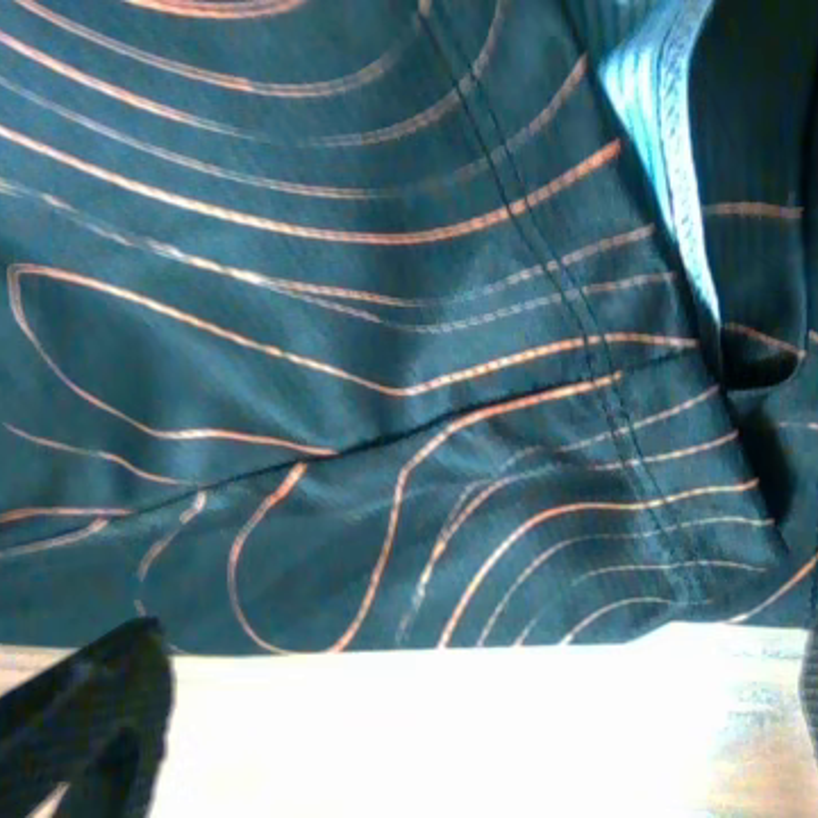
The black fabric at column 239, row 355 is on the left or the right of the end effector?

left

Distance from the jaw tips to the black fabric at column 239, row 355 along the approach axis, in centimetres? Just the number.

6.0

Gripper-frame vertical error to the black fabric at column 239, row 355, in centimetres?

2.1 up

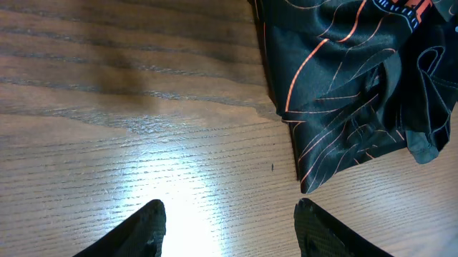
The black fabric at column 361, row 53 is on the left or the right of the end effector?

right

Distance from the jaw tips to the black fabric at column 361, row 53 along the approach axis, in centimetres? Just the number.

8.2

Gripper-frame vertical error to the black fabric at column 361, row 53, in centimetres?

5.1 up

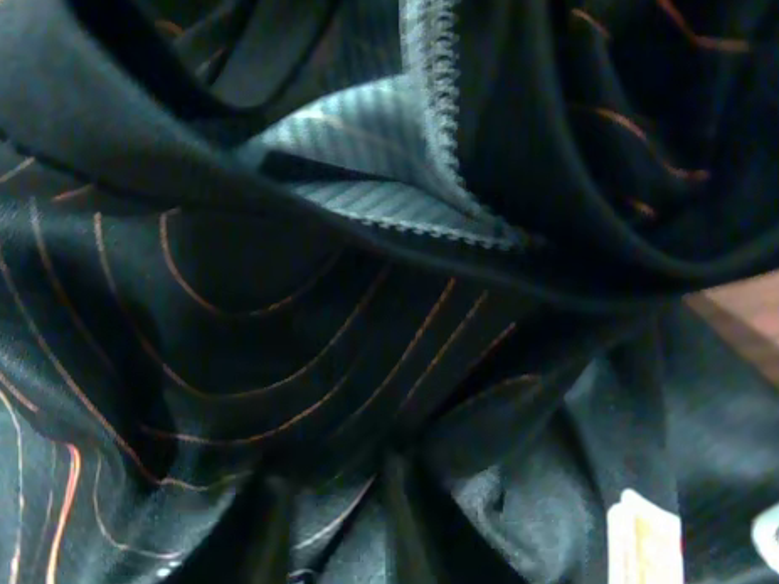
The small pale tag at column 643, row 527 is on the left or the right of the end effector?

right

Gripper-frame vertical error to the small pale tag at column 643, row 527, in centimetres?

0.8 down

